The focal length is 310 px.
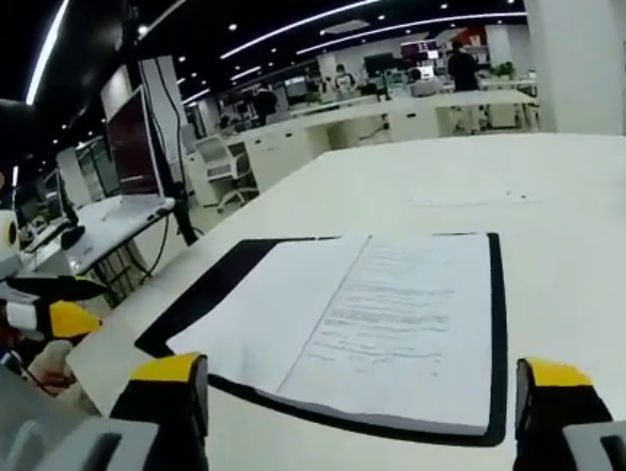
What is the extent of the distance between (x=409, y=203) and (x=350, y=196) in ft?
0.536

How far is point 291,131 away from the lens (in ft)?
8.881

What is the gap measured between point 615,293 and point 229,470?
0.429 m

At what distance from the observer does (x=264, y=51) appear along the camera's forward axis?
209.97 inches

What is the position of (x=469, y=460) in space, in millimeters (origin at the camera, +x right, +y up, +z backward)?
(105, -164, -156)

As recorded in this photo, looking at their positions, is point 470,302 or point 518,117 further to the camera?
point 518,117

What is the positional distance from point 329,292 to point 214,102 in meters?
6.092

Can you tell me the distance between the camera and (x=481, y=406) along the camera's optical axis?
18.2 cm

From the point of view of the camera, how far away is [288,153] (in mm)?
2781

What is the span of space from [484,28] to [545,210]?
6892mm

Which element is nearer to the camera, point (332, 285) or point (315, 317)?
point (315, 317)

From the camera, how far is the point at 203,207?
3.796 meters

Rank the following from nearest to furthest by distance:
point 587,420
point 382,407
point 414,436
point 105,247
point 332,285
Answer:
point 587,420
point 414,436
point 382,407
point 332,285
point 105,247

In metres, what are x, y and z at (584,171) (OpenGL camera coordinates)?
(0.602, 0.146, -0.479)

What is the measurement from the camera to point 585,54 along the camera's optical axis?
1.416m

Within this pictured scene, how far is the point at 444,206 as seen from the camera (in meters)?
0.522

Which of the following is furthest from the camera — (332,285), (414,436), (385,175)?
(385,175)

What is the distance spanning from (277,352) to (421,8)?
22.959 ft

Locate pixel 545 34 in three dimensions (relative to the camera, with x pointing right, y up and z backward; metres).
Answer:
(1.810, 1.661, -1.549)

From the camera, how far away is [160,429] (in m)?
0.087

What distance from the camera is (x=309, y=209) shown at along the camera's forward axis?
694mm

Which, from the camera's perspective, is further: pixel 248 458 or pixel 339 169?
pixel 339 169

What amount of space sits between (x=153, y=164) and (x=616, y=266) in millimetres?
773
